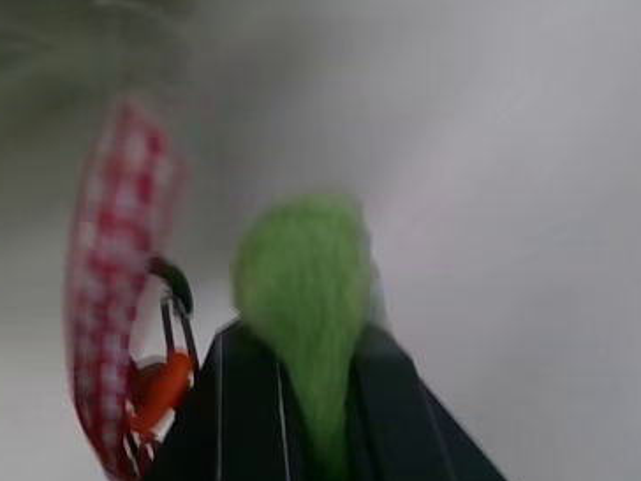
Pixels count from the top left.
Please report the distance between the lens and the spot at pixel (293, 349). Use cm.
7.4 centimeters.

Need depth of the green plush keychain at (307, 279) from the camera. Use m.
0.078 meters.

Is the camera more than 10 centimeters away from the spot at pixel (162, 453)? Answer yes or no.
No.

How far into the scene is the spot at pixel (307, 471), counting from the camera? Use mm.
67 millimeters.

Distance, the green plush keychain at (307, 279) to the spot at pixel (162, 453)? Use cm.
2.6 centimeters.

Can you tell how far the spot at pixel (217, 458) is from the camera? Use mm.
61 millimeters.

